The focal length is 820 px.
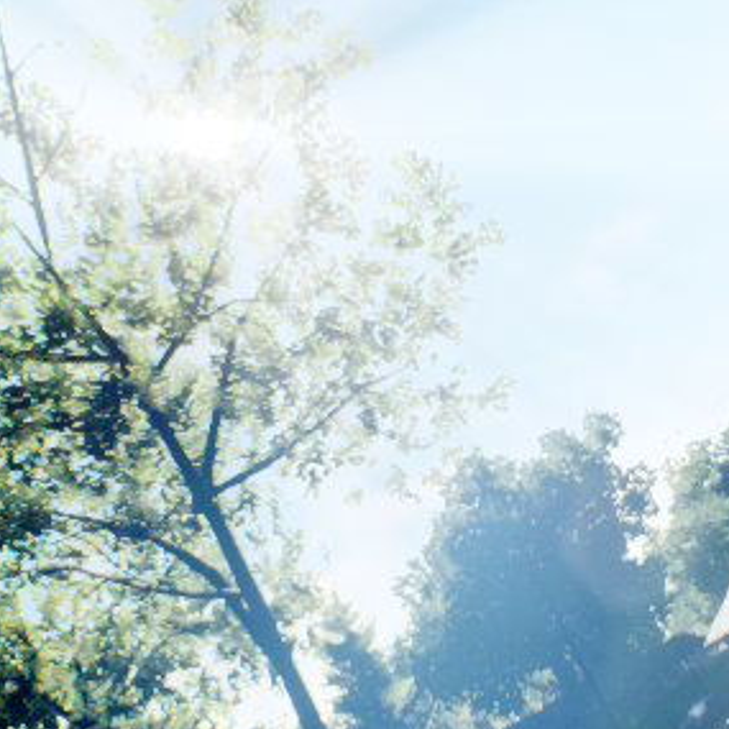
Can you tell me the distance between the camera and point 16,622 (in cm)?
4444

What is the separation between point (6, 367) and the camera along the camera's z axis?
1768 cm

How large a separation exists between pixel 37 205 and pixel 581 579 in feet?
205

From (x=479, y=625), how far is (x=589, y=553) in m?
14.2

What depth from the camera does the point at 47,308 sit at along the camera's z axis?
19774 millimetres

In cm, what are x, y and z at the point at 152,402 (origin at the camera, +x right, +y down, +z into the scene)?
(-459, 101, 2023)

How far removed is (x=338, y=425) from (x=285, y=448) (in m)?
4.48

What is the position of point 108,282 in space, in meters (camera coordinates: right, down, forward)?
(-4.97, -1.53, 18.64)

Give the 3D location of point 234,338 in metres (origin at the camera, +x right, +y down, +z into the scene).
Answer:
(-2.73, -0.46, 19.83)

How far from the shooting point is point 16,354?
64.0ft

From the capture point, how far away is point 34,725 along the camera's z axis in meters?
49.2

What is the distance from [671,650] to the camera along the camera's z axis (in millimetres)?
68061

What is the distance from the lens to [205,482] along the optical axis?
2018cm

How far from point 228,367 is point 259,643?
7.14m

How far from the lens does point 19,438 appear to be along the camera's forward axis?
21.5 metres

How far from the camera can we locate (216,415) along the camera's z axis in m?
21.3
